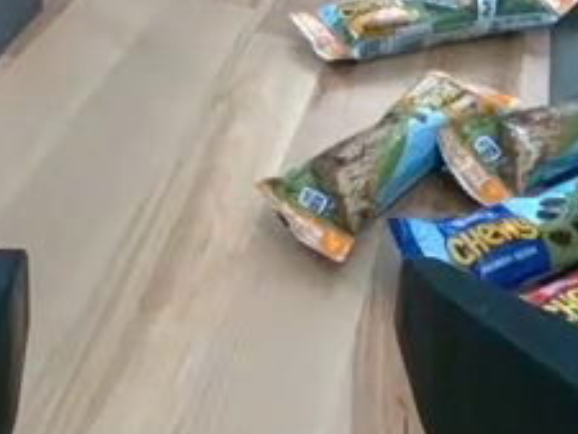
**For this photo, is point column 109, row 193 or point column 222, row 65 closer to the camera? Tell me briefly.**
That's point column 109, row 193.

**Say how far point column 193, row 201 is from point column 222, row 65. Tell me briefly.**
roughly 9.5 centimeters

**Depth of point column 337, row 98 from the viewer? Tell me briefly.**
About 37.9 centimeters from the camera.

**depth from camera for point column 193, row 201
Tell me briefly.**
Maybe 32.0 centimeters.

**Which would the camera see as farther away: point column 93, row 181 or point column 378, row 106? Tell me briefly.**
Point column 378, row 106 is more distant.

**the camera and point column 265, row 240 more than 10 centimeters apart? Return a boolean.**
true

